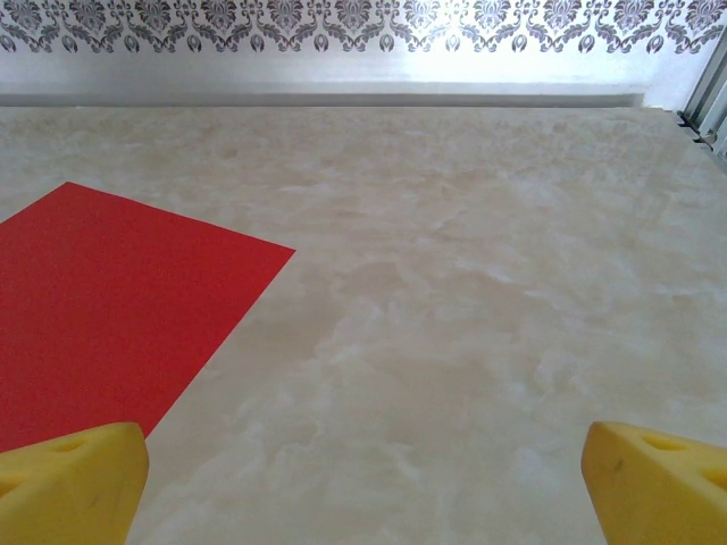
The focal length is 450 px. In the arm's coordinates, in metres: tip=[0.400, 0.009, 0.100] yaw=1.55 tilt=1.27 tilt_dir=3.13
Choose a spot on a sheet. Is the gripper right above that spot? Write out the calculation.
Sheet: at (103, 317)
Going straight down, the gripper lands: below the picture
Offset right in the picture: about -0.142 m
Offset up in the picture: about 0.114 m
Picture right, in the arm's axes = (cos(yaw), sin(yaw)) = (cos(1.55), sin(1.55)) = (0.021, 1.000)
Picture up, in the arm's axes = (-sin(yaw), cos(yaw)) = (-1.000, 0.021)
Move = offset right * picture right + offset up * picture up = -0.142 * (0.021, 1.000) + 0.114 * (-1.000, 0.021) = (-0.117, -0.140) m
Target = tip + move = (0.400, 0.009) + (-0.117, -0.140) = (0.283, -0.131) m
Distance to move = sqrt((-0.117)^2 + (-0.140)^2) = 0.182 m
Lined up (within 0.02 m)? 0.182 >= 0.02, so no
